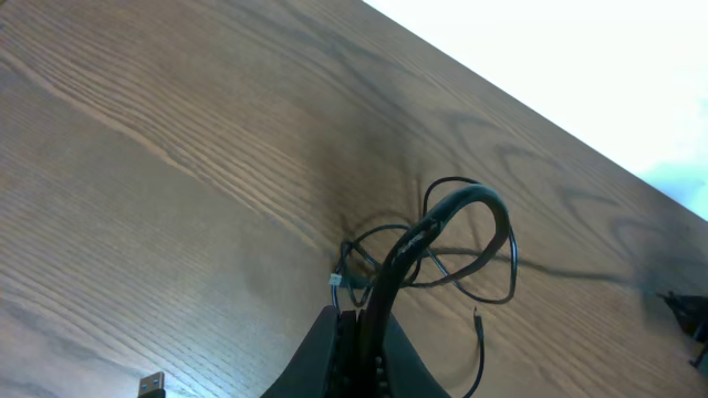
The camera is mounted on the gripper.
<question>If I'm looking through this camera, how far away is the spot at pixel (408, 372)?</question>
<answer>Roughly 2.4 inches</answer>
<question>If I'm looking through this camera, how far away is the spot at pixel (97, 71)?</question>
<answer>Roughly 16.2 inches</answer>
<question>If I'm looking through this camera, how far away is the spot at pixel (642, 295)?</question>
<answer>Roughly 19.8 inches</answer>
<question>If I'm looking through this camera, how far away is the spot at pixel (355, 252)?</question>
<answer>Roughly 16.6 inches</answer>
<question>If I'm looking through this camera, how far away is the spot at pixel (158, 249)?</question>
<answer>Roughly 14.7 inches</answer>
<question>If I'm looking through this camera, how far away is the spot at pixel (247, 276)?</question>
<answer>Roughly 15.2 inches</answer>
